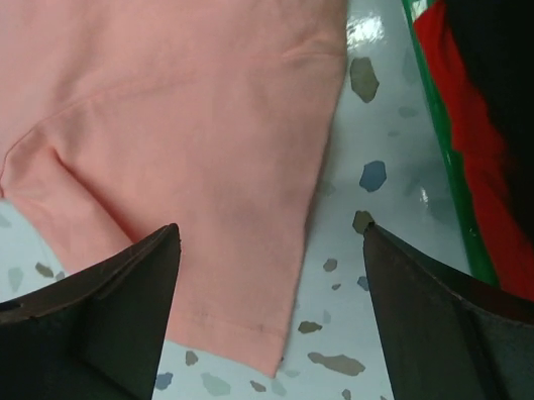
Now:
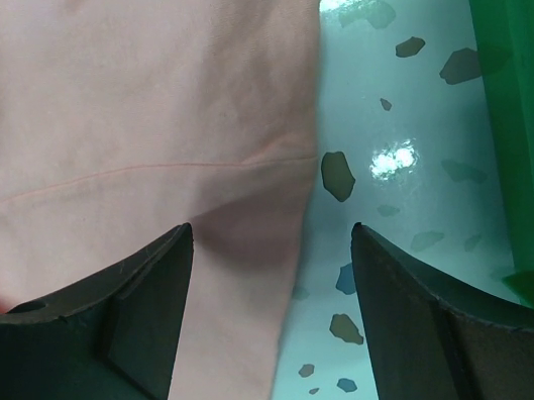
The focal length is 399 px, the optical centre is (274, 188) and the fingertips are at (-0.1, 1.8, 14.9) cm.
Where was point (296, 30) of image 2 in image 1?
out of view
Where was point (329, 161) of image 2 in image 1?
[357, 65]
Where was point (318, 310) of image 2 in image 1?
[342, 208]
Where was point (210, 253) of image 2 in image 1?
[253, 141]
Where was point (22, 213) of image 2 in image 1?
[113, 104]
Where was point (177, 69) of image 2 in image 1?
out of view
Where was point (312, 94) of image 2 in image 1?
[342, 0]
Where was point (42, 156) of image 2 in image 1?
[132, 56]
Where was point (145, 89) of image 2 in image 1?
out of view
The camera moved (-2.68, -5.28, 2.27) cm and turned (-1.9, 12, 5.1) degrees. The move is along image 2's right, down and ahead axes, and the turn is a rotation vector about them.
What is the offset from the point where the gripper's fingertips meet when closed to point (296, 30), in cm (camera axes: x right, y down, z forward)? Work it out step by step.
Match in image 1: out of view, so can't triangulate
Estimated depth ≈ 14.1 cm
Right of the camera = (x - centre x) × depth / focal length = (296 - 274) × 14.1 / 399 = 0.8 cm
Down from the camera = (y - centre y) × depth / focal length = (30 - 188) × 14.1 / 399 = -5.6 cm
Offset = (right, down, depth) - fingertips = (0.8, -5.6, 14.1) - (-0.1, 1.8, 14.9) = (0.9, -7.4, -0.8) cm
Would closing now pinch that exact spot? no
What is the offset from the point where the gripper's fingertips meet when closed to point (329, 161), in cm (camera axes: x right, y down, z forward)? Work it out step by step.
Match in image 1: (357, 65)
Lens distortion: small
With the camera's turn undone = (357, 65) rotated by (1.9, -12, -5.1) degrees = (261, 50)
Disparity in y = 50 - 161 = -111 px
Pixels from centre = 50 - 188 = -138 px
Depth = (focal length × move down - pixels from centre × move ahead) / disparity = (399 × (-5.28) - (-138) × 2.27) / (-111) = (-2106.72 - (-313.26)) / (-111) = -1793.46 / (-111) = 16.2 cm
Right of the camera = (x - centre x) × depth / focal length = (329 - 274) × 16.2 / 399 = 2.2 cm
Down from the camera = (y - centre y) × depth / focal length = (161 - 188) × 16.2 / 399 = -1.1 cm
Offset = (right, down, depth) - fingertips = (2.2, -1.1, 16.2) - (-0.1, 1.8, 14.9) = (2.3, -2.9, 1.3) cm
Would closing now pinch that exact spot? no
